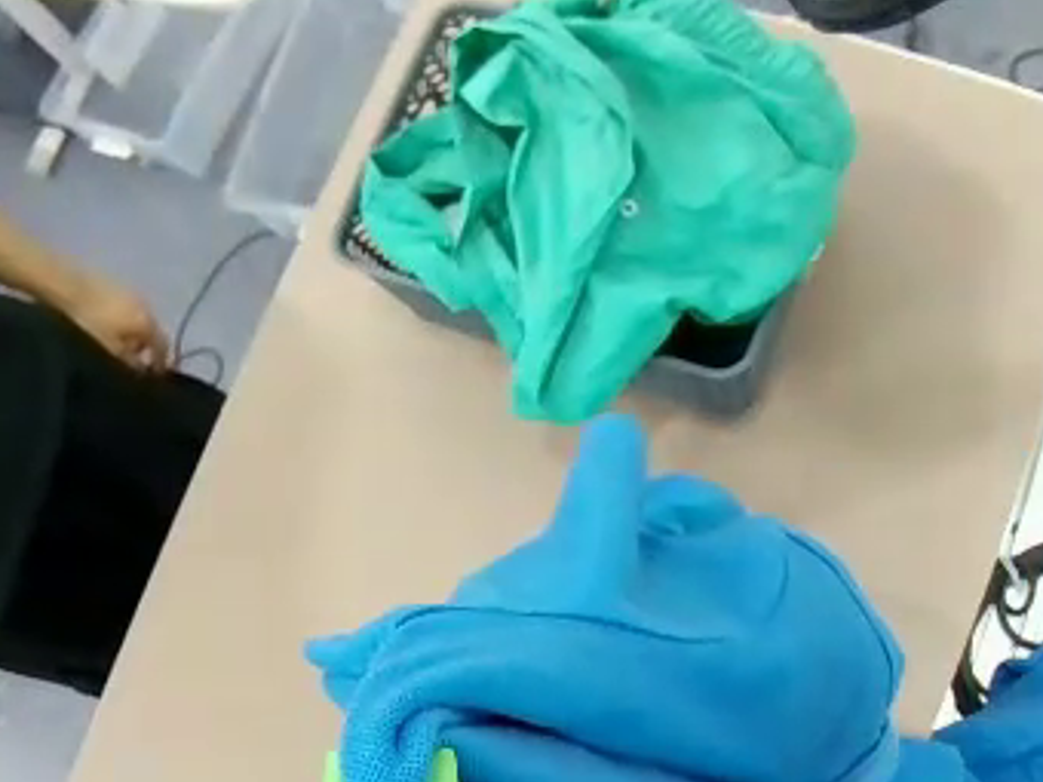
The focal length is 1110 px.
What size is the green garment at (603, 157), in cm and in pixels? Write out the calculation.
Actual size ≈ 22.4 cm
Opposite edges: (489, 23), (741, 320)
Size in the image = √((741 − 489)² + (320 − 23)²) = 390 px
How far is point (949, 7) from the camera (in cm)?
167.9
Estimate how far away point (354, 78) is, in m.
1.904
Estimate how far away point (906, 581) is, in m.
0.711
